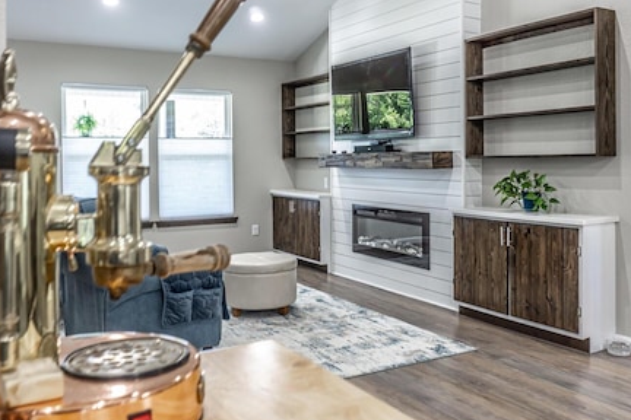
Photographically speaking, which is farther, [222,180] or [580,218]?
[222,180]

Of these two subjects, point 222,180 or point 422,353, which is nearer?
point 422,353

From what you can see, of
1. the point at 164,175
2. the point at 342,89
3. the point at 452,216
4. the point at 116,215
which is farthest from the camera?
the point at 164,175

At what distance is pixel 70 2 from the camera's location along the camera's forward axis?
19.9 feet

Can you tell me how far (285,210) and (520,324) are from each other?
12.2 feet

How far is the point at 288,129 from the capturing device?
26.6ft

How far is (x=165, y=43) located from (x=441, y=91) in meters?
3.37

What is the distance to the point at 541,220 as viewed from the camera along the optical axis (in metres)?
4.17

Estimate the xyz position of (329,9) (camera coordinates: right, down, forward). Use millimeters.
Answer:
(148, -2108, 6875)

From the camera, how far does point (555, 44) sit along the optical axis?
451 centimetres

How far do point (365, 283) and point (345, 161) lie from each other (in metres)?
1.20

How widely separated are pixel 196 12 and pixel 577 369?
486 centimetres

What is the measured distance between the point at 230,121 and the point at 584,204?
465cm

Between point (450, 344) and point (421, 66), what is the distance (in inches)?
97.4

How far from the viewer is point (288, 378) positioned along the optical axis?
0.87 metres

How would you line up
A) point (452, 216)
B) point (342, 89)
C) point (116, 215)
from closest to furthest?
point (116, 215) < point (452, 216) < point (342, 89)

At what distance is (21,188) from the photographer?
59 cm

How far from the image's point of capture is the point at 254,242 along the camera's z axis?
8.04 metres

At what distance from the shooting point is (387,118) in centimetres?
578

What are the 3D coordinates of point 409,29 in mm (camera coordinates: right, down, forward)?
(818, -1562, 5654)

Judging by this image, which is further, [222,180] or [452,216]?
[222,180]

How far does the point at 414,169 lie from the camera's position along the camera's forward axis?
562 centimetres

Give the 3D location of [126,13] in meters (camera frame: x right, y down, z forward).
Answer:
(-1.84, -1.91, 6.41)
